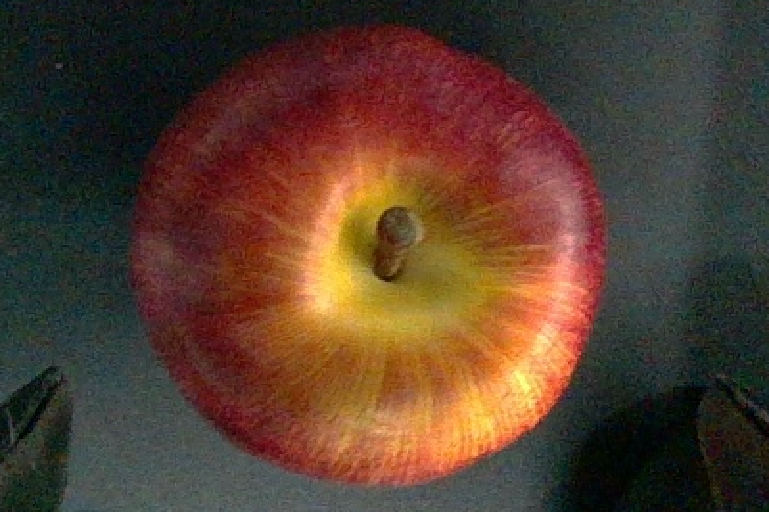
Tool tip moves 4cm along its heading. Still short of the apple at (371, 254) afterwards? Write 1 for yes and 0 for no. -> 0
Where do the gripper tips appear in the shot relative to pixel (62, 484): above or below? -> above
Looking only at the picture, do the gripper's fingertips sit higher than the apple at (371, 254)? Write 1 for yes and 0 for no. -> 0
